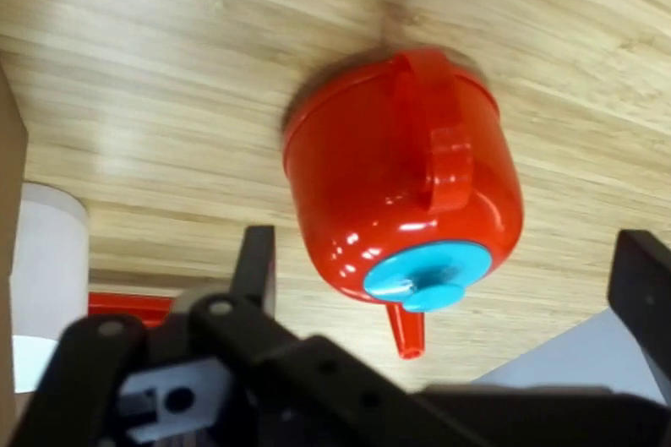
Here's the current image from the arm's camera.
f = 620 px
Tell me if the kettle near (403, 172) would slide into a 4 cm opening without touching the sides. No
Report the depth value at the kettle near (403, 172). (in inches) About 9.7 in
